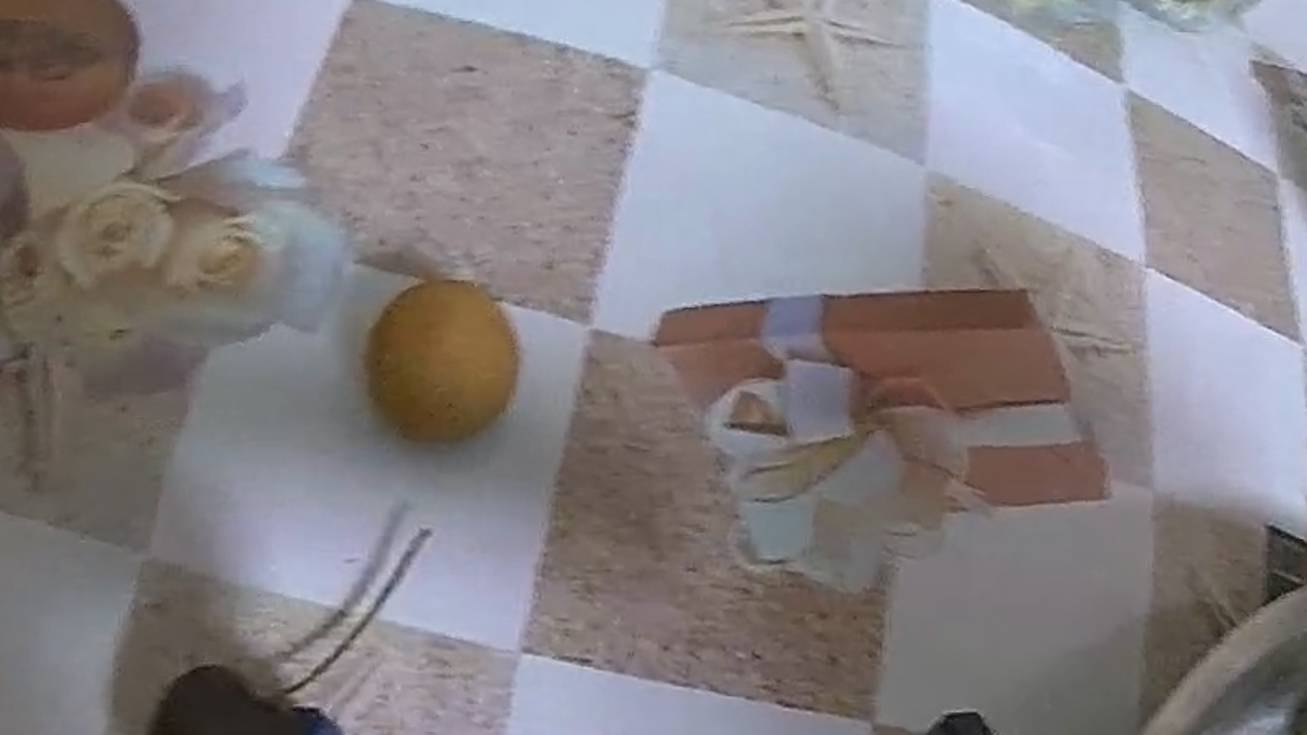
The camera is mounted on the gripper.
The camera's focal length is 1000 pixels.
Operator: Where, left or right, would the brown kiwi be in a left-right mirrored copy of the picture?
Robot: right
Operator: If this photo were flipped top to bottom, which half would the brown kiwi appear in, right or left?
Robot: left
